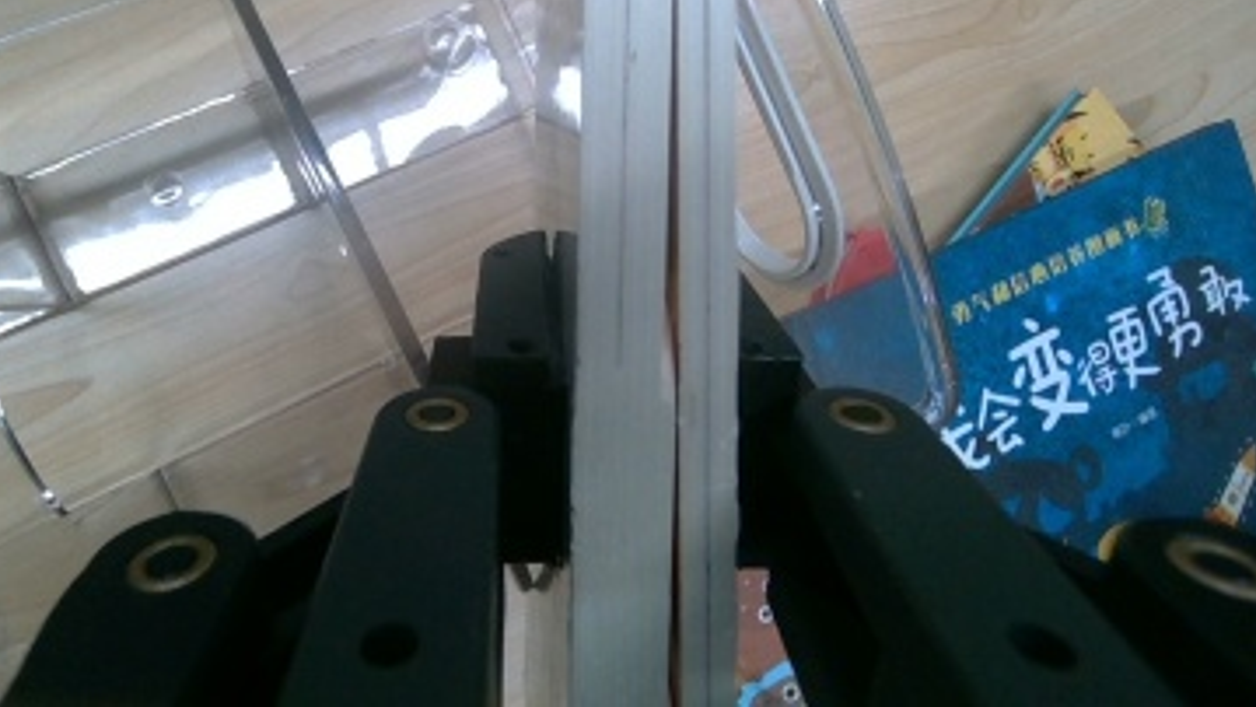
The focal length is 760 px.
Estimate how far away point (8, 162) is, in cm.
22.8
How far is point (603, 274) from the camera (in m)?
0.072
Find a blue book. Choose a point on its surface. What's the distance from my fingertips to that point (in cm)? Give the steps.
Where the fingertips would meet: pixel (592, 300), depth ~ 11.2 cm
Blue book: pixel (1103, 295), depth ~ 28.4 cm
Ahead = object depth - fingertip depth = 28.4 - 11.2 = 17.2 cm
Right of the fingertips ~ 20.8 cm
Down from the fingertips ~ 0.1 cm
Straight-line distance = sqrt(ahead**2 + right**2 + down**2) = sqrt(17.2**2 + 20.8**2 + 0.1**2) = 27.0 cm
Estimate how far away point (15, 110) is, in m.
0.228
